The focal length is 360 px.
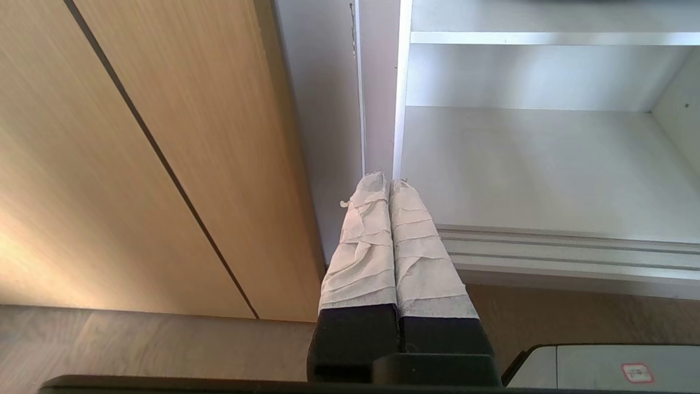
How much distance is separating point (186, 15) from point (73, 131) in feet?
1.150

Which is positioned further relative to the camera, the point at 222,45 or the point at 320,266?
the point at 320,266

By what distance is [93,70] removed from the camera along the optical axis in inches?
20.71

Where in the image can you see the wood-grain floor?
[137,339]

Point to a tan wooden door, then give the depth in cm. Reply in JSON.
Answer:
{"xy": [137, 154], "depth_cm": 65.3}

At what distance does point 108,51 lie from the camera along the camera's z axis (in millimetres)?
499

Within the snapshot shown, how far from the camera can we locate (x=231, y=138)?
60.2cm

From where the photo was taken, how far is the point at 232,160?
2.103 ft

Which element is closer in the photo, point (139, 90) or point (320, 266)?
point (139, 90)

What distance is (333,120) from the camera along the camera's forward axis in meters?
0.724

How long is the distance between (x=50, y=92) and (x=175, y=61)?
0.243 m

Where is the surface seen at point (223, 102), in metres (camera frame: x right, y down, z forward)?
(-0.198, -0.153, 0.547)

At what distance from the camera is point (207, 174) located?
2.218 ft

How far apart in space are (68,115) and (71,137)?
0.182 feet

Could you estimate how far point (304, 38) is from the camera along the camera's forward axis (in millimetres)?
600

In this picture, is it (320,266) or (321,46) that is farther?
(320,266)

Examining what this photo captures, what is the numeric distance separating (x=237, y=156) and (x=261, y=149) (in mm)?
51

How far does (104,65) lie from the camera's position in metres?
0.518

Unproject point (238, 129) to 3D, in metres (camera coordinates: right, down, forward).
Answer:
(-0.187, -0.118, 0.584)
